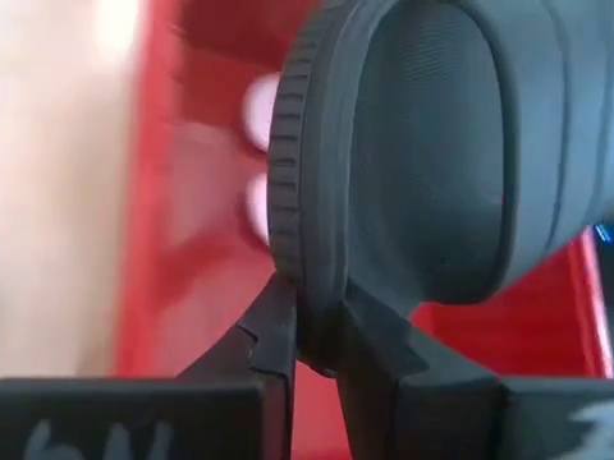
Given the spot at (518,139) and the spot at (102,64), return the one farther from the camera.
The spot at (102,64) is further.
Relative to the camera, is the spot at (63,123) farther off than the spot at (482,237)?
Yes.
Compare the depth of the spot at (569,109) and the spot at (18,125). Which is farther?
The spot at (18,125) is farther.
distance camera the spot at (317,229)
Its depth is about 9.0 centimeters.
How long would a straight line from the spot at (18,125) to the spot at (63,123) be?
approx 3.9 centimeters
